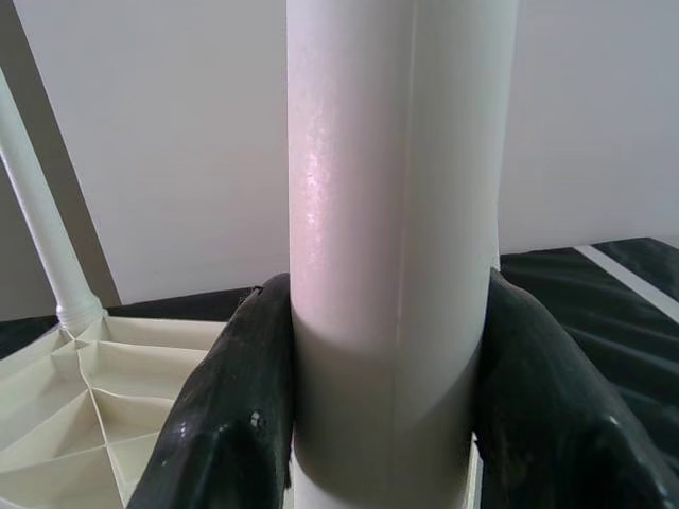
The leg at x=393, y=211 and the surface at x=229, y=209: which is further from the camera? surface at x=229, y=209
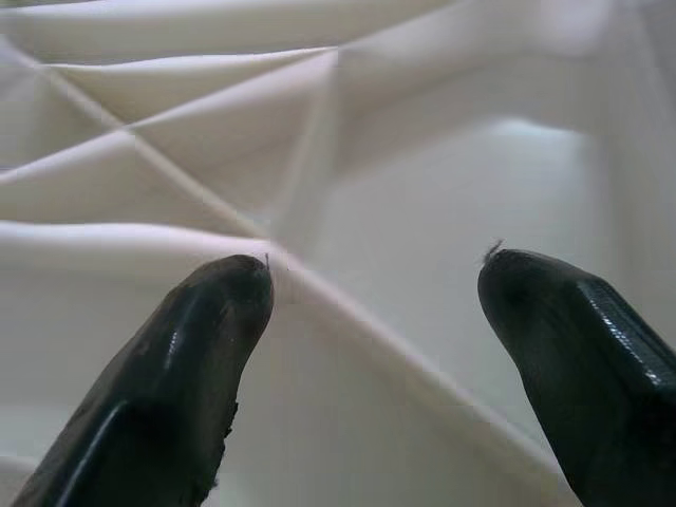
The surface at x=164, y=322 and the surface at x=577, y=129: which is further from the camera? surface at x=577, y=129
